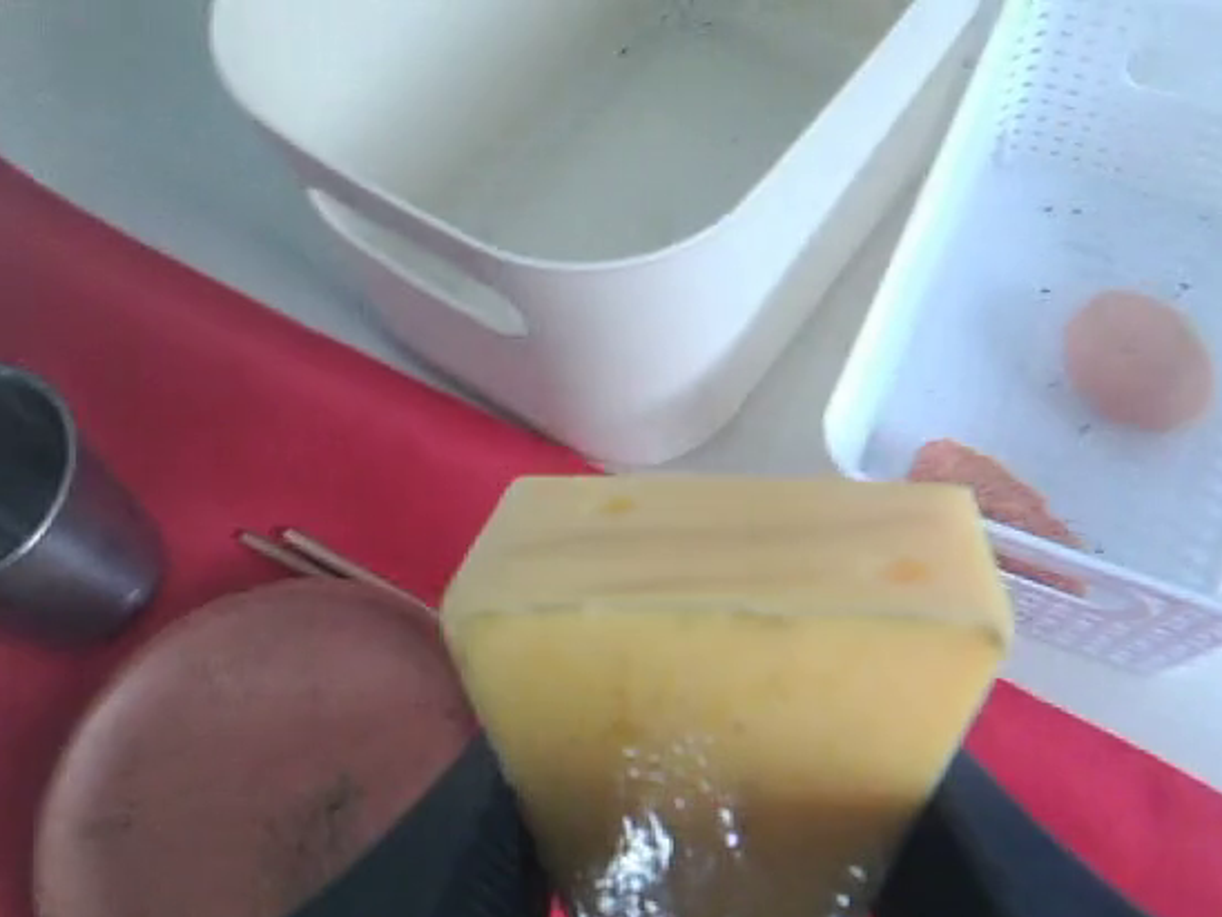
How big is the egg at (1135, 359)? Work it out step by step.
Physical size ≈ 5.8 cm
Endpoints: (1083, 307), (1194, 418)
Size in pixels = √((1194 - 1083)² + (418 - 307)²) = 157 px
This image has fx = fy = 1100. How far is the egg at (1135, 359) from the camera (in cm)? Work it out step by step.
Distance from the camera = focal length · physical size / size in pixels = 1100 · 5.8 / 157 = 40.6 cm
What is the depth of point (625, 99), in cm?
48.4
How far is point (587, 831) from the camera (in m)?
0.098
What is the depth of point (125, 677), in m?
0.368
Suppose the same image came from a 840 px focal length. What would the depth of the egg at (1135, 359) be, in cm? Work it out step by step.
Distance from the camera = focal length · physical size / size in pixels = 840 · 5.8 / 157 = 31.0 cm
